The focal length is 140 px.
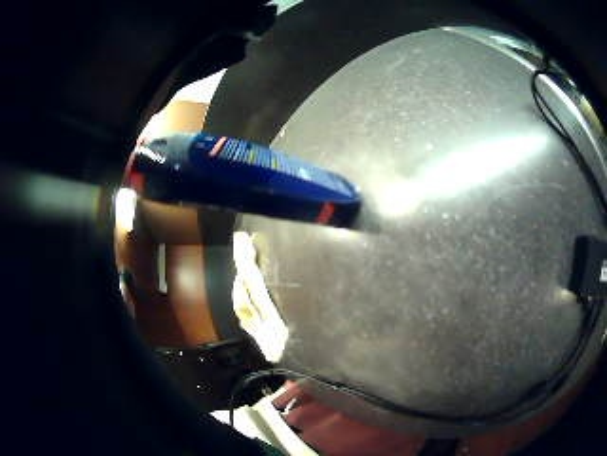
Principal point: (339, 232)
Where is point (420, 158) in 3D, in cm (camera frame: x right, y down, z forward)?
(6.3, -5.9, 9.5)

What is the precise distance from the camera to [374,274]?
0.119m

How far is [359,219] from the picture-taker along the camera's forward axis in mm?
132

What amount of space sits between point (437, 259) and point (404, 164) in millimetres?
78

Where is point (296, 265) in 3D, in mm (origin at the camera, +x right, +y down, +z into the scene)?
(-62, 47, 203)

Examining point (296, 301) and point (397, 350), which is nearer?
point (397, 350)

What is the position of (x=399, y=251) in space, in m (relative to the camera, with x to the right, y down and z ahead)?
(0.046, 0.014, 0.106)

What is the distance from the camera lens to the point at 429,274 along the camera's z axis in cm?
8.9

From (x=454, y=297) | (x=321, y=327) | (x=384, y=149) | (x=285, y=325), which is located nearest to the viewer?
(x=454, y=297)

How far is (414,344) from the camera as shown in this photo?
0.088 meters

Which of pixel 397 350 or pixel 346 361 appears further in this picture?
pixel 346 361

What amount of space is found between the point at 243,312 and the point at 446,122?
0.547m

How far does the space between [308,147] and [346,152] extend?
9.3 centimetres

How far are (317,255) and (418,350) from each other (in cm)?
14.3

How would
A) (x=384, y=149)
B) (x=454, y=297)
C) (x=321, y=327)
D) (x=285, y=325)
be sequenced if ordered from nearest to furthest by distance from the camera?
(x=454, y=297) < (x=384, y=149) < (x=321, y=327) < (x=285, y=325)

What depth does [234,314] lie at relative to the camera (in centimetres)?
50.3

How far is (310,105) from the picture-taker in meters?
0.225

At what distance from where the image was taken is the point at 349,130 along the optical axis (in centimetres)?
14.6

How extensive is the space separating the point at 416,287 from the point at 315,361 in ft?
0.663

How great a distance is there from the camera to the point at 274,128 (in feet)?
1.001

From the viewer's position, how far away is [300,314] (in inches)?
7.68

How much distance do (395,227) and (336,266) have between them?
0.074 meters

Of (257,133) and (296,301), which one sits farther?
(257,133)
